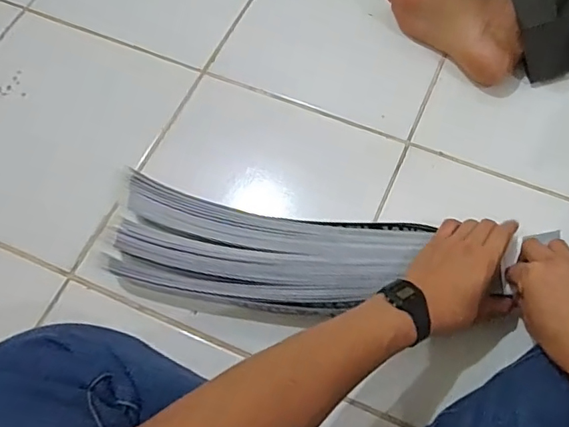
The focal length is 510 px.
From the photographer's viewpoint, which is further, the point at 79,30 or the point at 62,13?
the point at 62,13

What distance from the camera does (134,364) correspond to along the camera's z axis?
427 millimetres

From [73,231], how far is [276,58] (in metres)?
0.444

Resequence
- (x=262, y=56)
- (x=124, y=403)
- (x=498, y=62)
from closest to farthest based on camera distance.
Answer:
1. (x=124, y=403)
2. (x=498, y=62)
3. (x=262, y=56)

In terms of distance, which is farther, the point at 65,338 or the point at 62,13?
the point at 62,13

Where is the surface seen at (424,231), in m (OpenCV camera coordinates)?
(0.159, 0.019, 0.561)

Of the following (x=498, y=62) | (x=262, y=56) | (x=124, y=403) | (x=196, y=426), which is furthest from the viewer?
(x=262, y=56)

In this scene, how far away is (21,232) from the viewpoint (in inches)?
35.06

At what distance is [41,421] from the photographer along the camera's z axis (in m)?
0.380

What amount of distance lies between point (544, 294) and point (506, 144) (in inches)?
9.90

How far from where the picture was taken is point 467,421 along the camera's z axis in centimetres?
45.8

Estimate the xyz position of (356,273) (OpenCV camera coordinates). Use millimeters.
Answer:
(82, 63, 557)

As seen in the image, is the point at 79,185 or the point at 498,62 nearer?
the point at 498,62

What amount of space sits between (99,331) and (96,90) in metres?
0.523

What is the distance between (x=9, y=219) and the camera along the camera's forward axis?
87.4 centimetres

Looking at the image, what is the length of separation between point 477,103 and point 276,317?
368 millimetres

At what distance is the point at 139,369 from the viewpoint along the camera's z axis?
16.75 inches

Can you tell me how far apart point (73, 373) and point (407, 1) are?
0.537 metres

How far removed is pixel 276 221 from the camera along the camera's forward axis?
0.596 m

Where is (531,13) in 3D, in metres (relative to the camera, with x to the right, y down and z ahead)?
(0.313, -0.255, 0.581)

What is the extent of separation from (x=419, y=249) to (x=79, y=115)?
582mm

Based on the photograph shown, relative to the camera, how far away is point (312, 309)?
57.1cm

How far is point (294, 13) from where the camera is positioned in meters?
0.759
